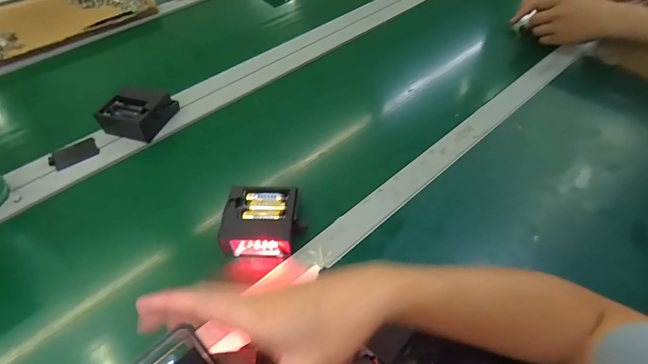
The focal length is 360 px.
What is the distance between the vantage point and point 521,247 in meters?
0.448

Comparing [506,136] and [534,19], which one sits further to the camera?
[534,19]

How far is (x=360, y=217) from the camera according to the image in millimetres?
468

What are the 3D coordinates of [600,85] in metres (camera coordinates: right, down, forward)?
(0.555, -0.194, 0.730)

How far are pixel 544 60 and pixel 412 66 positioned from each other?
96.3 cm

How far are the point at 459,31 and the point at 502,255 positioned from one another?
1193mm

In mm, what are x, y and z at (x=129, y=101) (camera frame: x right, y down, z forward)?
(-314, -130, 587)

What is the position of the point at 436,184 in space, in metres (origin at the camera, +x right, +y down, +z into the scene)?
(0.158, 0.004, 0.510)

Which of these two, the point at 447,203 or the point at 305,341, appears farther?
the point at 447,203

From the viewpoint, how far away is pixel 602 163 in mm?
563

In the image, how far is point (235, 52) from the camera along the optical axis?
107.3 cm

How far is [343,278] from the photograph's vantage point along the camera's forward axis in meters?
0.262

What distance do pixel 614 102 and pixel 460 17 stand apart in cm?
75.8

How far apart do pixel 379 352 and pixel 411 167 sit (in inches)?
10.30

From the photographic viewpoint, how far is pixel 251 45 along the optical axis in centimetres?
106.7

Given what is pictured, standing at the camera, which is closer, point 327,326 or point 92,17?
point 327,326

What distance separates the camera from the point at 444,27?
4.687 ft

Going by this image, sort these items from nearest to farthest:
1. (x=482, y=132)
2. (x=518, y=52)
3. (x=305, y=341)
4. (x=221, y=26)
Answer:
(x=305, y=341) < (x=482, y=132) < (x=518, y=52) < (x=221, y=26)

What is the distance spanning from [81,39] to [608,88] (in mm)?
1071

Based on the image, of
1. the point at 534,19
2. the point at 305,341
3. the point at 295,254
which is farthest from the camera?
the point at 534,19

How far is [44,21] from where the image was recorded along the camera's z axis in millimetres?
841

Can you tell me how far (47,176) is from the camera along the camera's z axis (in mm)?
538

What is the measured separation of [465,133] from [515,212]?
0.156 m
